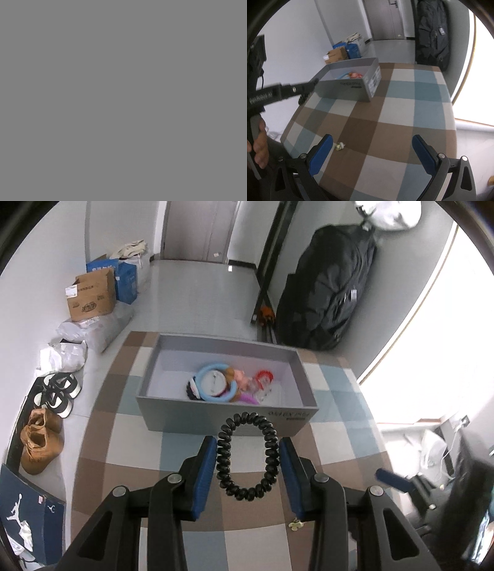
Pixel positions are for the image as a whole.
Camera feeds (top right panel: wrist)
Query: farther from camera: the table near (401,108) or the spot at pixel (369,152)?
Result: The table near (401,108).
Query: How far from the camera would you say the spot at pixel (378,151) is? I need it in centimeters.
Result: Approximately 13.7 cm.
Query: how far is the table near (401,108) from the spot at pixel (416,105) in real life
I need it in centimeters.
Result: Approximately 3.2 cm.
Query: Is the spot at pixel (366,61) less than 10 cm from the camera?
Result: No.
